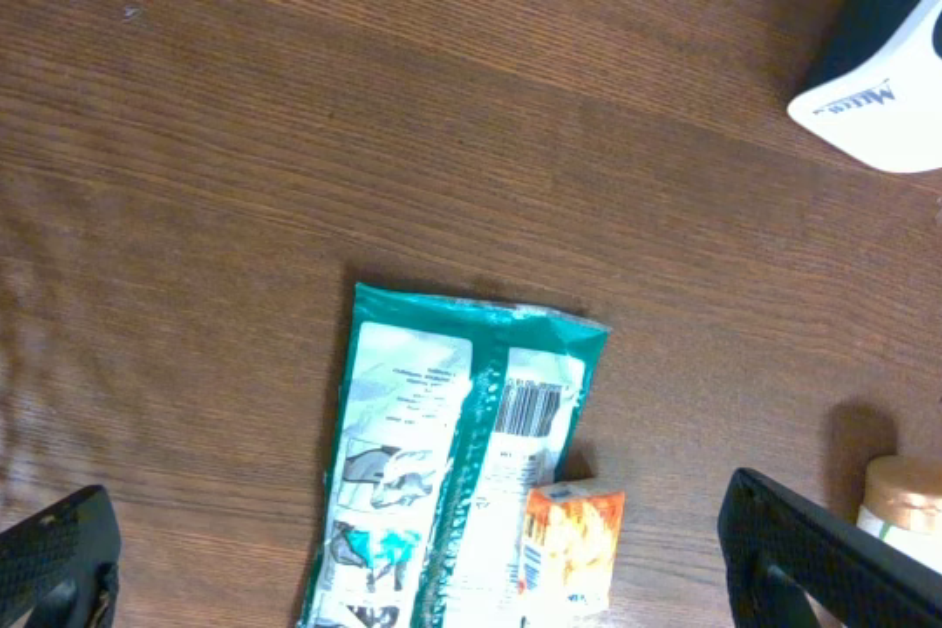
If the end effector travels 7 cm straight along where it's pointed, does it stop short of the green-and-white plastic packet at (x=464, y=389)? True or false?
true

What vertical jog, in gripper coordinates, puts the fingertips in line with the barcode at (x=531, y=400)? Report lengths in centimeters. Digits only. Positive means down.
10.4

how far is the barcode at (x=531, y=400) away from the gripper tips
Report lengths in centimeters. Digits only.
22.4

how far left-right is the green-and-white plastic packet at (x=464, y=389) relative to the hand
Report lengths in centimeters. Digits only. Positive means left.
-3.0

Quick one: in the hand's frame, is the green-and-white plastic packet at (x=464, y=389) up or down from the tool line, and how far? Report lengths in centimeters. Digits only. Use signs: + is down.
9.5

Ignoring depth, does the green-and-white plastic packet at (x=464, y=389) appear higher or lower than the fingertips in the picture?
higher

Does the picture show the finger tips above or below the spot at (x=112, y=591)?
above

